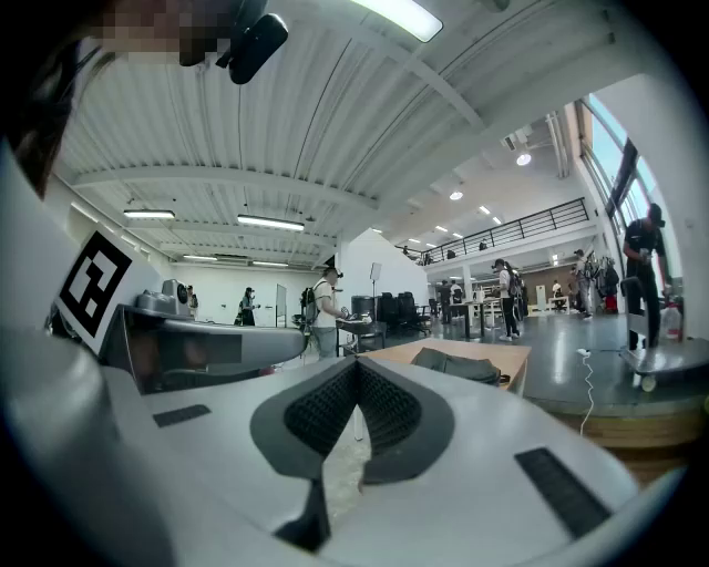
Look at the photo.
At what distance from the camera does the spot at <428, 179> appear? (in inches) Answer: 74.2 inches.
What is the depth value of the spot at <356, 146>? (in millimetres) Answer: 1662 millimetres.
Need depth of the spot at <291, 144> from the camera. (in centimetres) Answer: 154.2 centimetres.
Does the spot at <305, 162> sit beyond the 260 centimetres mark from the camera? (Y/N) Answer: N.
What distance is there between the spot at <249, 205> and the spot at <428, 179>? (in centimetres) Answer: 301.2 centimetres.
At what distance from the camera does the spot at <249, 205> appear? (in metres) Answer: 2.654 metres.
